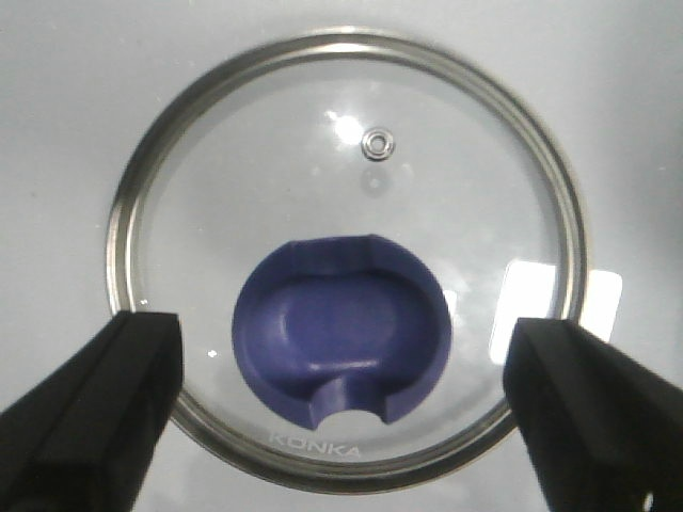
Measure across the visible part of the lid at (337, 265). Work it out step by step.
Actual span: about 16.9 cm
Edge pixels: (224, 457), (459, 60)
Span in pixels = sqrt((459 - 224)^2 + (457 - 60)^2) = 461 px
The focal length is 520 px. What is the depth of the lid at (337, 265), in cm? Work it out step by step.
Distance from the camera = focal length * actual span / span in pixels = 520 * 16.9 / 461 = 19.1 cm
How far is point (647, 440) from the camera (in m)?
0.08
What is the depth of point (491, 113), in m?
0.18
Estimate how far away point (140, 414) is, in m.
0.09
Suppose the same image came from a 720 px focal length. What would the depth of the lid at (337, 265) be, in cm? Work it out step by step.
Distance from the camera = focal length * actual span / span in pixels = 720 * 16.9 / 461 = 26.4 cm
